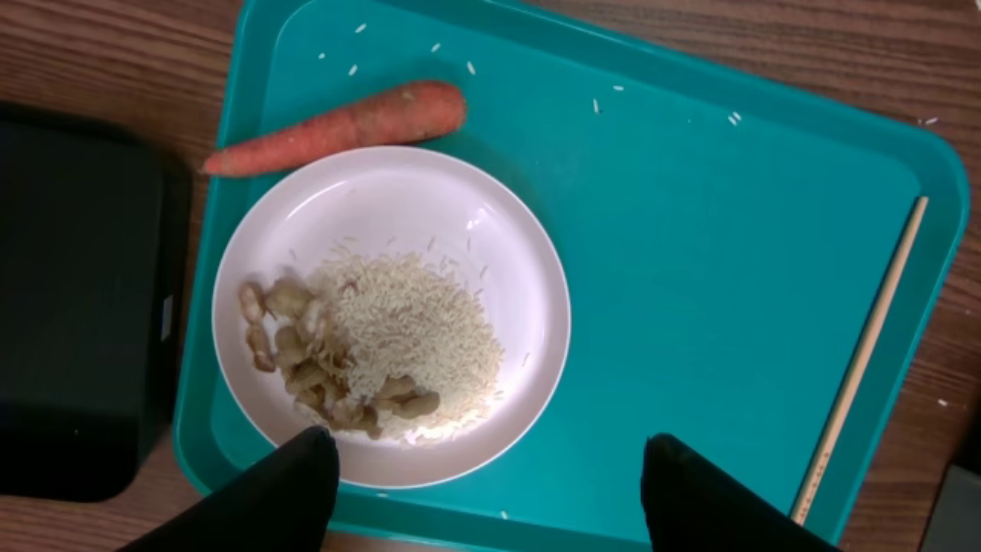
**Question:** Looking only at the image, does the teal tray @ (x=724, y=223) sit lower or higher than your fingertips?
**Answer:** The teal tray @ (x=724, y=223) is higher in the image.

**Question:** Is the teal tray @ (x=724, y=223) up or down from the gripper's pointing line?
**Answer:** Shift down.

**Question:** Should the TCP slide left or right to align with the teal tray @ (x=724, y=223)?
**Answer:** Right!

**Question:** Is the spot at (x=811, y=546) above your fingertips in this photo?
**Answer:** No.

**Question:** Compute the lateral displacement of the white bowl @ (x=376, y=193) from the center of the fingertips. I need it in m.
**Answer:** Around 0.060 meters left.

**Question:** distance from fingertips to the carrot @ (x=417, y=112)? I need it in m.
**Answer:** approx 0.183 meters

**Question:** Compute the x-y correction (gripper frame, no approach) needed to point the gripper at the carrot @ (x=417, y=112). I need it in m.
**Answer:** Go 0.035 meters left and 0.039 meters up.

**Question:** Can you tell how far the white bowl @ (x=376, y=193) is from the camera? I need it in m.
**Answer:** I'd say 0.259 meters.

